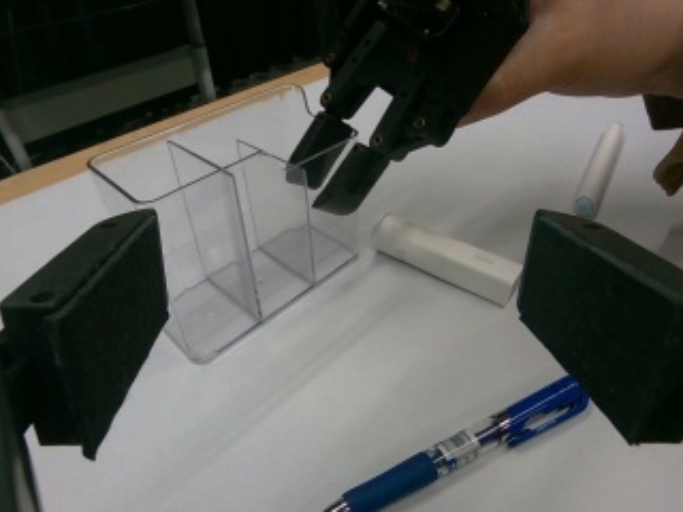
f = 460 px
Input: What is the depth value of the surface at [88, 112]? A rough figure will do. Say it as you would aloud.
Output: Sixty-three inches.
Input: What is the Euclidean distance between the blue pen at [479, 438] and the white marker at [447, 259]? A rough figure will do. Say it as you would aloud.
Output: Four inches.
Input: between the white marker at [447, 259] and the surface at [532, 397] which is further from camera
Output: The white marker at [447, 259].
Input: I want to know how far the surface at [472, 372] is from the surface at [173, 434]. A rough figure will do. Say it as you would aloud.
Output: Six inches.
